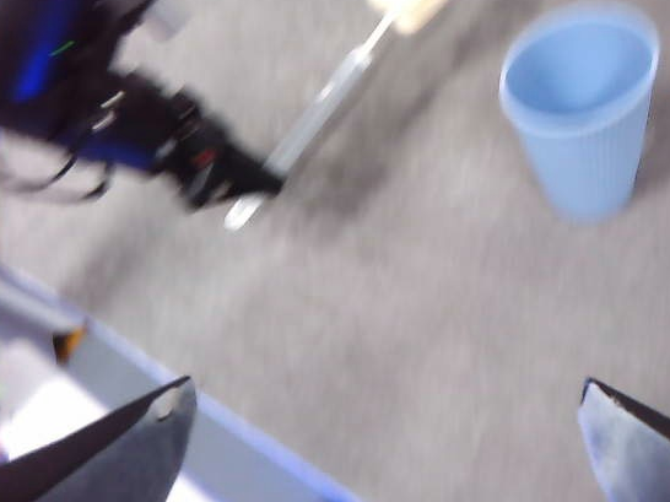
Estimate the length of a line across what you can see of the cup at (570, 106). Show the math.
True span ≈ 7.9 cm
Opposite edges: (500, 94), (646, 120)
Span in the image = √((646 - 500)² + (120 - 94)²) = 148 px
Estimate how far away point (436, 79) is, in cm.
49.2
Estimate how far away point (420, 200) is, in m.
0.44
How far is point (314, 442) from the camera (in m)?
0.38
